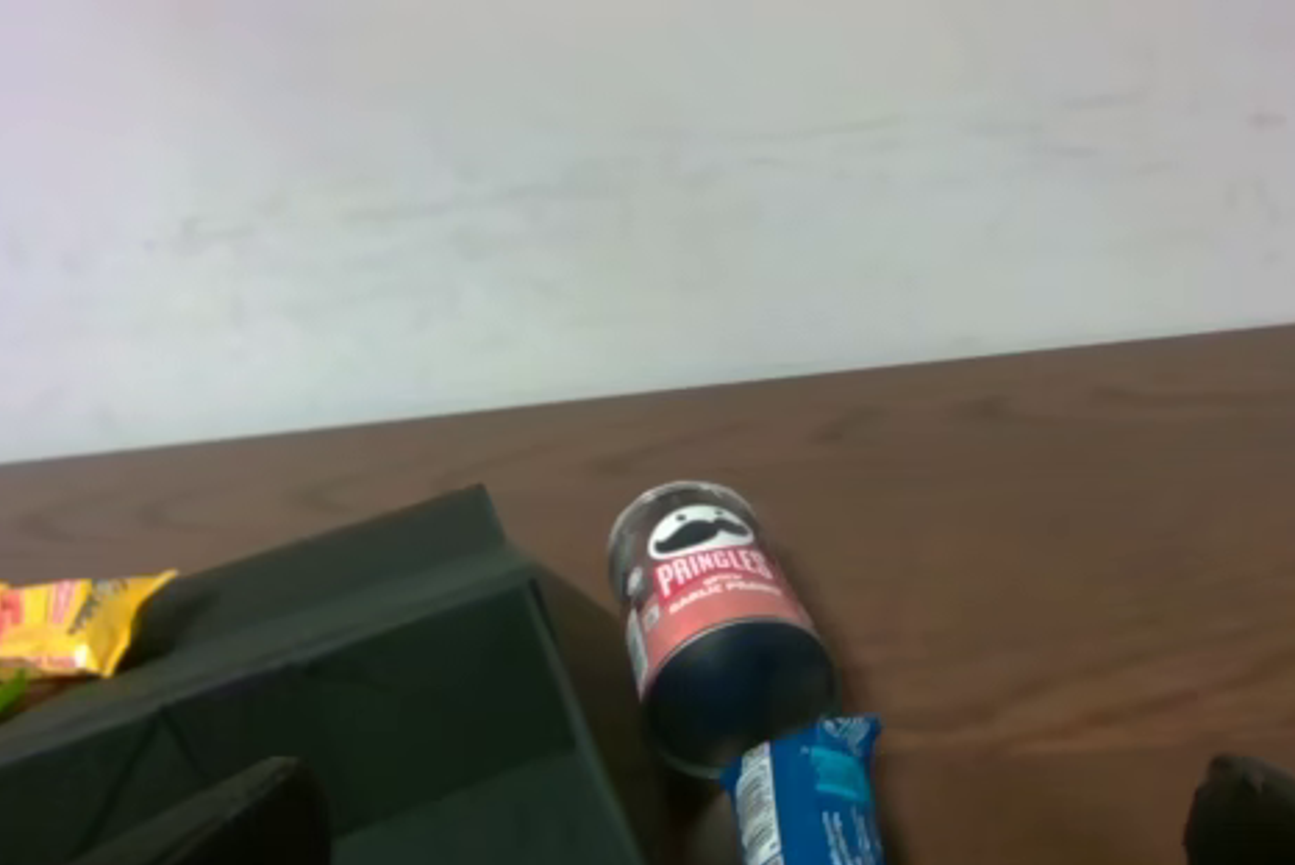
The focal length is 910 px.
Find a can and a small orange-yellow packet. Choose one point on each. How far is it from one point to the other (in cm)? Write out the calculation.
Can: pixel (732, 663), depth ≈ 29.1 cm
Small orange-yellow packet: pixel (51, 629), depth ≈ 42.1 cm
Gap across the image ≈ 32.3 cm
Depth gap = 42.1 − 29.1 = 13.0 cm
Straight-line distance = √(gap across the image² + depth gap²) = √(32.3² + 13.0²) = 34.8 cm
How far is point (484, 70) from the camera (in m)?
0.52
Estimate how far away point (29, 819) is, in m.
0.27
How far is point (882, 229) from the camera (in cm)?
55.2
